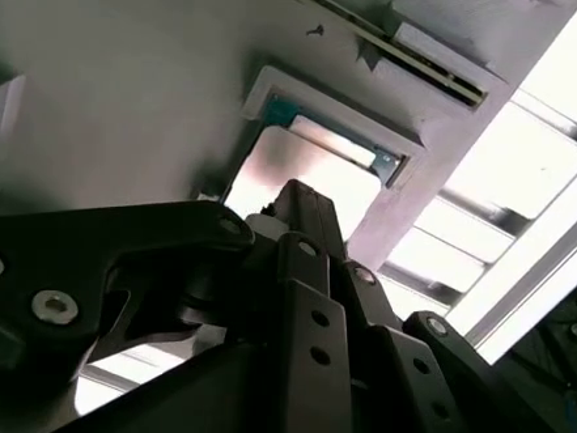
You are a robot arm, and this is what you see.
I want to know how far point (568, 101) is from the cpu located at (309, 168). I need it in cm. around 9.0 centimetres
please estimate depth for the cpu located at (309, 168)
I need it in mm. around 165 millimetres
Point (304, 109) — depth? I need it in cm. around 16.0 centimetres
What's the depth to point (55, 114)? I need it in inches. around 6.8 inches
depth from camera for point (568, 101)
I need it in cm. around 17.7 centimetres
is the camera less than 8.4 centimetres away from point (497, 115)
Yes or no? no
